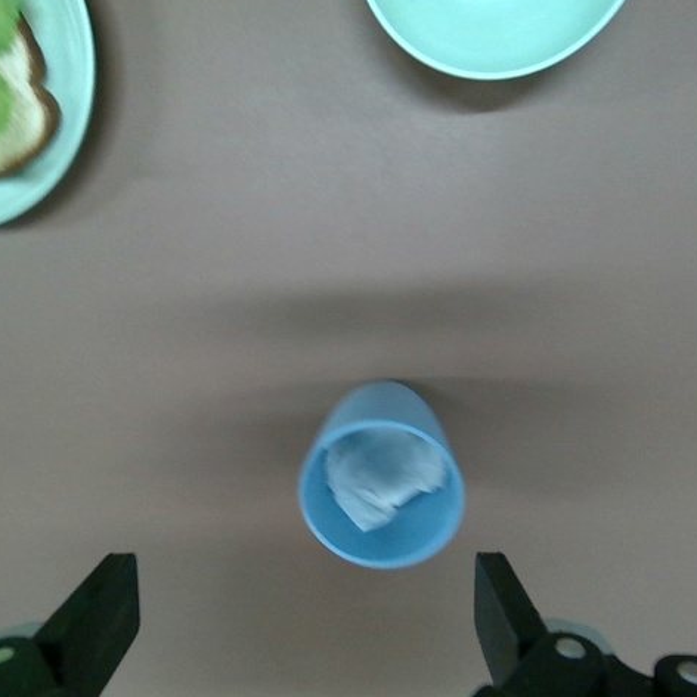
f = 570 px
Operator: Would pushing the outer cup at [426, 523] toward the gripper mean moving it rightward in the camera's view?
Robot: No
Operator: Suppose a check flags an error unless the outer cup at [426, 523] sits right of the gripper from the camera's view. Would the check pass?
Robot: Yes
